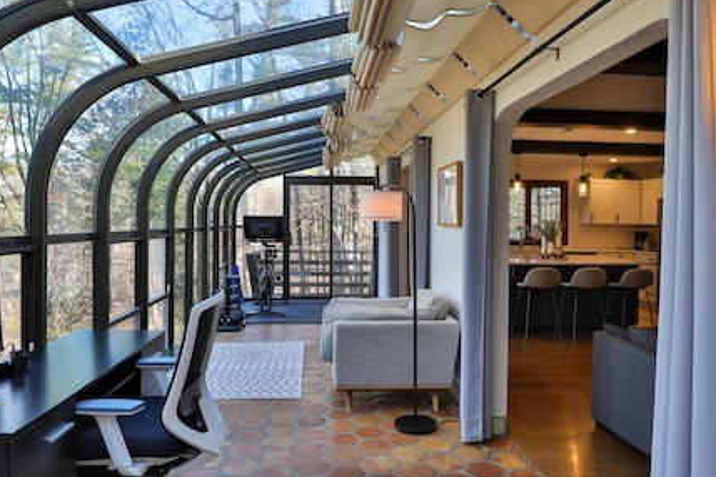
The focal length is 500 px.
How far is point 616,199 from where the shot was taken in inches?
328

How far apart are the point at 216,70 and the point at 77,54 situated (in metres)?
1.10

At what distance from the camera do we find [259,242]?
31.5 ft

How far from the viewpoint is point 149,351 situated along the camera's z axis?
2.92m

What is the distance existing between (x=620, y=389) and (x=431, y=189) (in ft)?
9.12

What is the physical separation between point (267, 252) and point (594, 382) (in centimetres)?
624

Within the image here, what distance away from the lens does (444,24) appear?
2.61 meters

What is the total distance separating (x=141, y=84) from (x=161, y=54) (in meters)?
0.60

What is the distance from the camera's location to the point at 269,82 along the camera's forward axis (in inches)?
161

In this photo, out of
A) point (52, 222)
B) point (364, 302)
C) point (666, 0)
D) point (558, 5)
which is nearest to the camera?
point (666, 0)

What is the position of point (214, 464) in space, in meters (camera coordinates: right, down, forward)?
(-0.89, 1.39, 3.12)

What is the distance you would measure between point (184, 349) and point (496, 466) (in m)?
2.11

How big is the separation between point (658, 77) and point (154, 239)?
483 centimetres

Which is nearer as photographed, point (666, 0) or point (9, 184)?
point (666, 0)

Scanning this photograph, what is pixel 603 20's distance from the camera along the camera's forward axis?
220cm

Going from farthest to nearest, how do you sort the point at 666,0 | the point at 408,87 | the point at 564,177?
the point at 564,177 > the point at 408,87 > the point at 666,0

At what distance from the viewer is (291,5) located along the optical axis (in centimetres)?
298

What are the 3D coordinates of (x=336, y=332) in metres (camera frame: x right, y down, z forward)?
(-0.17, 0.73, 3.90)

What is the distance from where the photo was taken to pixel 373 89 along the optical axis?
3.19 meters

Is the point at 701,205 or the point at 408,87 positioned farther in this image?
the point at 408,87

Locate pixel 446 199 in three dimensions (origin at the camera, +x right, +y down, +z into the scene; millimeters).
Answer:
(819, -367, 4683)

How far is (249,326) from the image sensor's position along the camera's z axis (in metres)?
7.39

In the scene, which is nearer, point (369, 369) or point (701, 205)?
point (701, 205)
